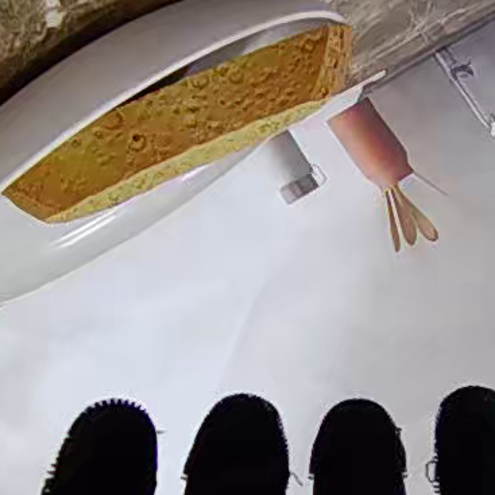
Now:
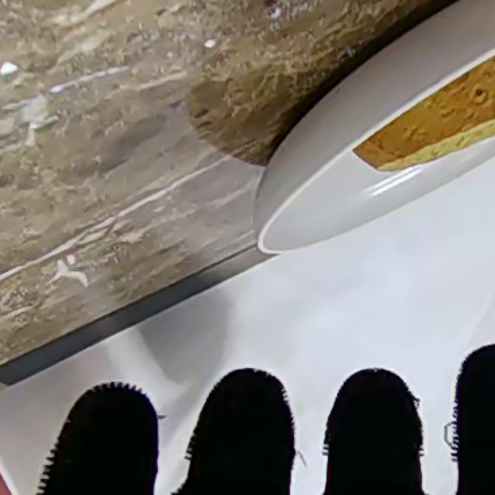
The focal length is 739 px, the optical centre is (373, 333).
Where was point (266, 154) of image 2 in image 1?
out of view
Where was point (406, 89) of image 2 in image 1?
[25, 146]
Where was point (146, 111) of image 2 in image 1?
out of view
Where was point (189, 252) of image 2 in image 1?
out of view
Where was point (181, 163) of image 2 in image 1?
out of view
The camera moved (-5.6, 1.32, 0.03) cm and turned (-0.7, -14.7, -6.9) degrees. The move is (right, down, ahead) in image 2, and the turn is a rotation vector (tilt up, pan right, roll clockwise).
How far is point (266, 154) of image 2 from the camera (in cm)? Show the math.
Match in image 1: out of view, so can't triangulate
Estimated depth ≈ 37.3 cm
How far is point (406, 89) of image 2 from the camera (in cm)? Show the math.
Match in image 1: (25, 146)
Lens distortion: small
With the camera's turn undone = (25, 146) rotated by (0.7, 14.7, 6.9) degrees = (258, 124)
Disparity in x = 258 − 406 = -148 px
Pixels from centre = 258 − 373 = -115 px
Depth = (focal length × move right − pixels from centre × move ahead) / disparity = (739 × (-5.6) − (-115) × 0.03) / (-148) = (-4138.4 − (-3.45)) / (-148) = -4134.95 / (-148) = 27.9 cm
